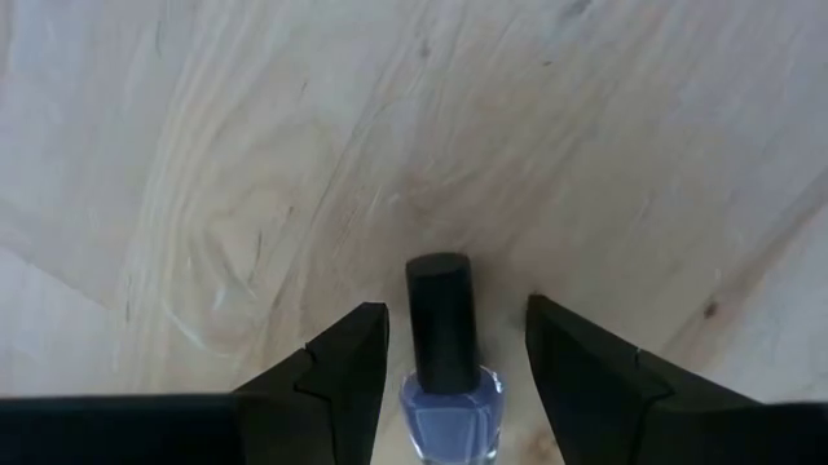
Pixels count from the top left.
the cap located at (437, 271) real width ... 1.5 cm
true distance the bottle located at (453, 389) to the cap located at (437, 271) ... 3.2 cm
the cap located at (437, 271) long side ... 3.6 cm
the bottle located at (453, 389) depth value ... 10.7 cm
